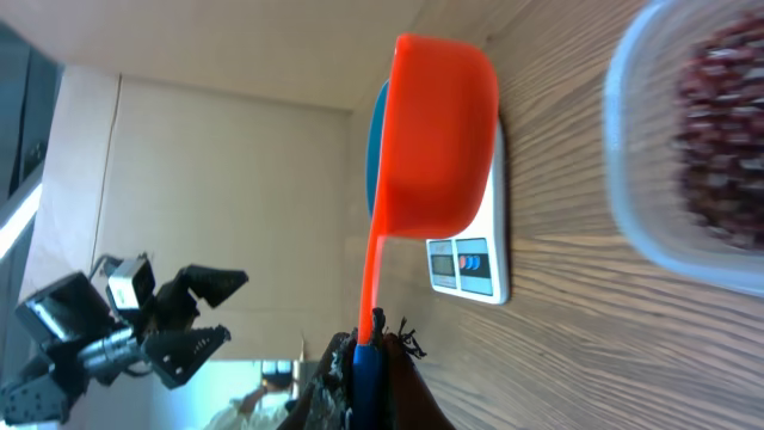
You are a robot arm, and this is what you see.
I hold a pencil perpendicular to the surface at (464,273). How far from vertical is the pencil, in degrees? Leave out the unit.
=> 7
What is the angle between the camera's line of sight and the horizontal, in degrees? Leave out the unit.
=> 16
